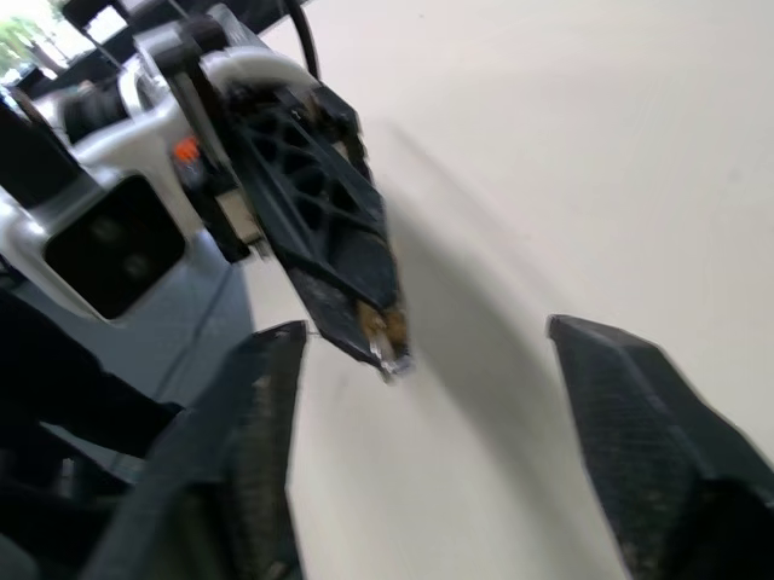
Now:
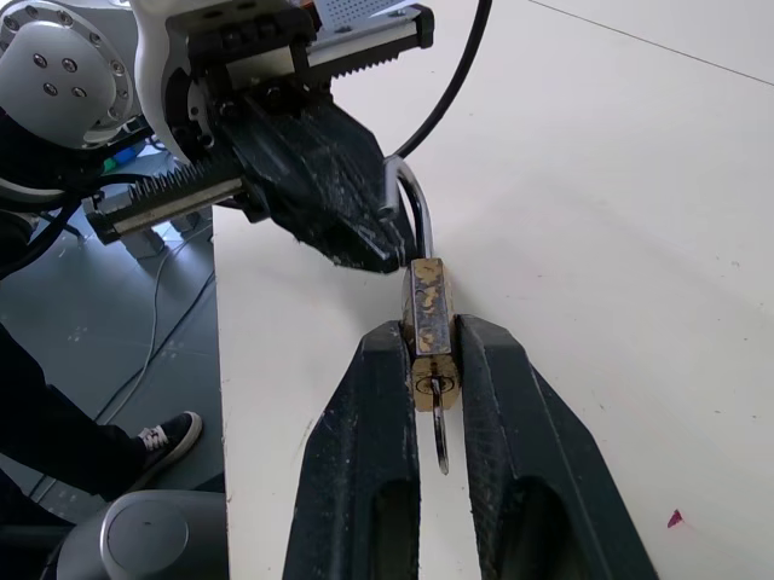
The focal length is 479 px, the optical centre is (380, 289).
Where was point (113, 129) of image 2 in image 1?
moved
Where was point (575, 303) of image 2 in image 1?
[574, 238]
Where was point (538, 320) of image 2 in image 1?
[540, 258]
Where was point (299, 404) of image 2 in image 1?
[328, 361]
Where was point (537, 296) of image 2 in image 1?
[538, 235]
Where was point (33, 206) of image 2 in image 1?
moved
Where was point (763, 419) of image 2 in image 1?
[754, 326]
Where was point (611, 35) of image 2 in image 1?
out of view
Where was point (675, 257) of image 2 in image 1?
[669, 181]
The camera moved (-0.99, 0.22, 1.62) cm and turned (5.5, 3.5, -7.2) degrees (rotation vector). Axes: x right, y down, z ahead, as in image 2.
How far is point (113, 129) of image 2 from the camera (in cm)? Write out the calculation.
Match in image 1: it moved, so can't triangulate
Depth ≈ 21.0 cm
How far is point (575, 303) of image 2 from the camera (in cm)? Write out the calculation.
Match in image 1: (574, 238)
Lens distortion: small
Corrected for the turn = (574, 238) rotated by (-5.5, -3.5, 7.2) degrees = (542, 307)
Parallax in x = 542 - 575 = -33 px
Pixels from centre = 542 - 380 = 162 px
Depth = (focal length · move right - pixels from centre · move ahead) / parallax = (479 · (-0.99) - 162 · 1.62) / (-33) = (-474.21 - 262.44) / (-33) = -736.65 / (-33) = 22.3 cm
